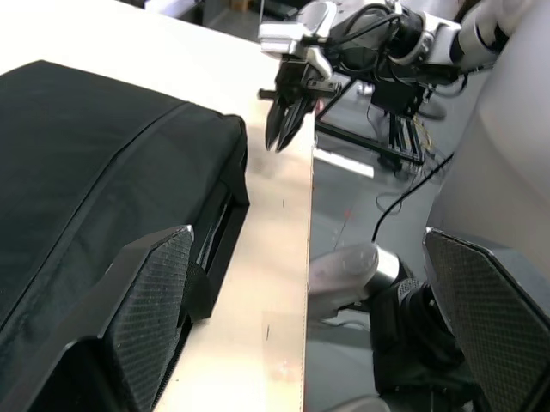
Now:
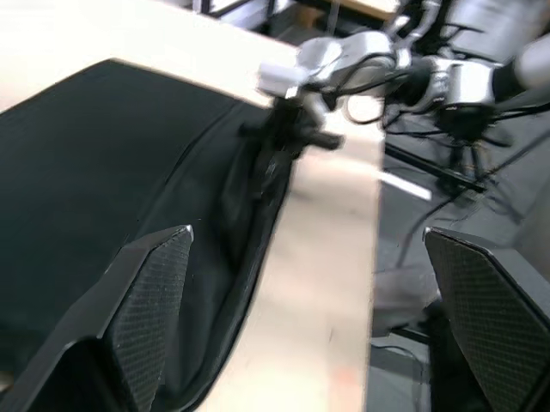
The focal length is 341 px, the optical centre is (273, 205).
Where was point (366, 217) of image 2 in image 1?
[303, 205]
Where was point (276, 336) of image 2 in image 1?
[210, 342]
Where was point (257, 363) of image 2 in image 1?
[190, 375]
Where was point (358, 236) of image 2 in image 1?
[293, 226]
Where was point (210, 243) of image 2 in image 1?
hidden
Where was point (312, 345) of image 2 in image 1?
[248, 347]
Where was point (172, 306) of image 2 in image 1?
on the gripper
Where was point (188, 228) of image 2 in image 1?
on the gripper
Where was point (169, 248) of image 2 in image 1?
on the gripper
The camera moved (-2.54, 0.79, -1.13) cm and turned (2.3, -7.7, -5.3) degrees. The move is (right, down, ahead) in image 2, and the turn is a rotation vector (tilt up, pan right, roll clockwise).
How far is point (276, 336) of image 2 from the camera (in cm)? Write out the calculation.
In image 1: (210, 342)
Lens distortion: small
With the camera's turn undone = (210, 342) rotated by (-2.3, 7.7, 5.3) degrees = (243, 351)
Disparity in x = 243 − 276 = -33 px
Pixels from centre = 243 − 273 = -30 px
Depth = (focal length × move right − pixels from centre × move ahead) / disparity = (341 × (-2.54) − (-30) × (-1.13)) / (-33) = (-866.14 − 33.9) / (-33) = -900.04 / (-33) = 27.3 cm
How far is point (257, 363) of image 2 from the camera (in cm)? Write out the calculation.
In image 1: (190, 375)
Lens distortion: small
With the camera's turn undone = (190, 375) rotated by (-2.3, 7.7, 5.3) degrees = (220, 381)
Disparity in x = 220 − 257 = -37 px
Pixels from centre = 220 − 273 = -53 px
Depth = (focal length × move right − pixels from centre × move ahead) / disparity = (341 × (-2.54) − (-53) × (-1.13)) / (-37) = (-866.14 − 59.89) / (-37) = -926.03 / (-37) = 25.0 cm
